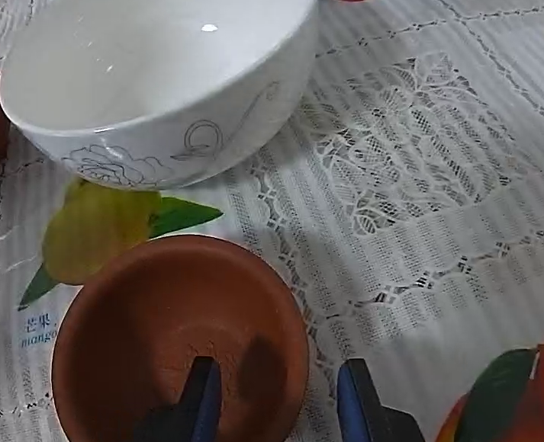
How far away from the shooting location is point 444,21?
210 millimetres

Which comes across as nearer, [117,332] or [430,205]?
[117,332]

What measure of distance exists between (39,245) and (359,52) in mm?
164

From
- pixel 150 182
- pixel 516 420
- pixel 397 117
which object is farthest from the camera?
pixel 397 117

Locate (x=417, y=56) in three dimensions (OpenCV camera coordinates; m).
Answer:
(0.066, -0.075, 0.198)

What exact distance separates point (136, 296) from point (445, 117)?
135mm

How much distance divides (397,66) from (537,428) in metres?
0.155

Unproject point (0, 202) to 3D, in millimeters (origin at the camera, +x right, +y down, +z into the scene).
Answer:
(-130, -11, 199)

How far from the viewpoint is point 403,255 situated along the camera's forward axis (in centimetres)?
14.9

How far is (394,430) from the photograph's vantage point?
0.268 ft

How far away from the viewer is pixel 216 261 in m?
0.128

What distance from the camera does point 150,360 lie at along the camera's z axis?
0.133 m

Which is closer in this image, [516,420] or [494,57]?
[516,420]

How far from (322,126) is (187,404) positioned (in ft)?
0.409

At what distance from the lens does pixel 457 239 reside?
0.149 metres

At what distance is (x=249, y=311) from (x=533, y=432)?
0.092 meters

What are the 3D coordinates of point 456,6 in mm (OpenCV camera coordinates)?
(96, -115, 216)

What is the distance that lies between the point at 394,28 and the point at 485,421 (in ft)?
0.586

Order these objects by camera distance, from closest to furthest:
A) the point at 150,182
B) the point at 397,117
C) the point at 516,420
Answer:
the point at 516,420
the point at 150,182
the point at 397,117

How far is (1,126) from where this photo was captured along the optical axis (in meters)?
0.197

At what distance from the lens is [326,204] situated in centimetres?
16.4

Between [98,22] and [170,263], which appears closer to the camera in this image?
[170,263]

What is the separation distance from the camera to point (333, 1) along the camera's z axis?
0.230 m
